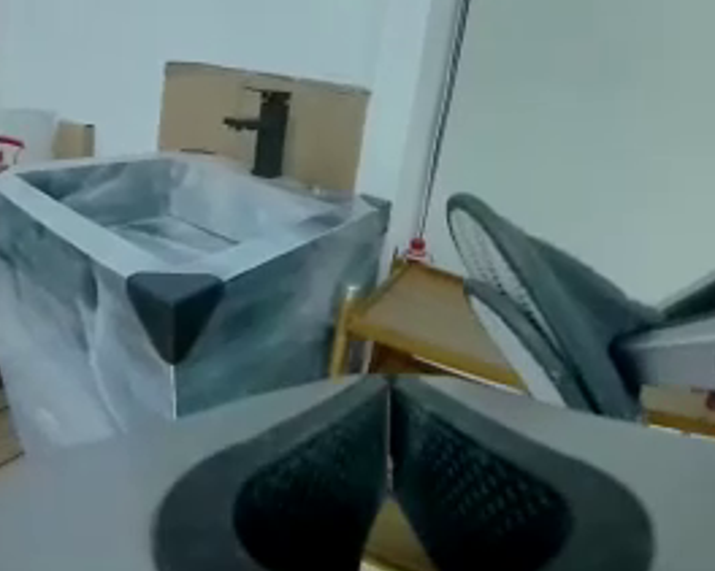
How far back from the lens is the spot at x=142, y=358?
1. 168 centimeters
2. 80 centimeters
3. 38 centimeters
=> 3.
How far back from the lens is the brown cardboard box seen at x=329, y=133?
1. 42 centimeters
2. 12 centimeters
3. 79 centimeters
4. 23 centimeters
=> 3.
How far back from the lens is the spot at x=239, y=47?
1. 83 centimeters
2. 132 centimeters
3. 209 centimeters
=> 1.
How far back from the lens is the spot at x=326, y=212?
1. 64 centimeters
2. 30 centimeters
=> 1.
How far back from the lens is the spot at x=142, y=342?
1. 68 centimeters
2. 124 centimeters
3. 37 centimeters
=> 3.
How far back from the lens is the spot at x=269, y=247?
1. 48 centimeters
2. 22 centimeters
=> 1.
